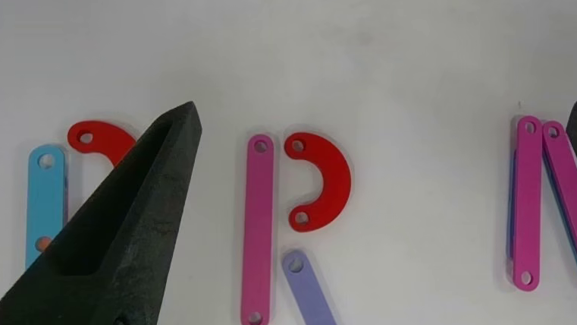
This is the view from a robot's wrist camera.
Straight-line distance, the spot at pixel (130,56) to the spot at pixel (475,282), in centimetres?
29.2 centimetres
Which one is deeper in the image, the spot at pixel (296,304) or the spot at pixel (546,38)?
The spot at pixel (546,38)
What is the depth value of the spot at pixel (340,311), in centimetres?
33.2 centimetres
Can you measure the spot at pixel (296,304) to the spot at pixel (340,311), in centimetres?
3.0 centimetres
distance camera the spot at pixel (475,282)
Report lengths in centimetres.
34.2 centimetres
